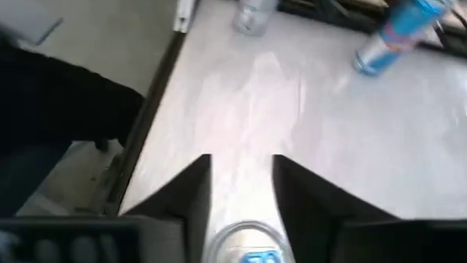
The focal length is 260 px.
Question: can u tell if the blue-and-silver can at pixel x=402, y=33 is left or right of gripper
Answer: right

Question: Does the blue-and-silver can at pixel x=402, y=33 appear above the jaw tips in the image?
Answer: yes

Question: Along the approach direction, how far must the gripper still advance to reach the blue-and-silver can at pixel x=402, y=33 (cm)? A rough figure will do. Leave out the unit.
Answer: 27

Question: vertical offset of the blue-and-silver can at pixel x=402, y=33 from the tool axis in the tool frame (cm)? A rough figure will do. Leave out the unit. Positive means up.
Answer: +4

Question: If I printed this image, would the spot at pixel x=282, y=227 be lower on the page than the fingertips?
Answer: yes

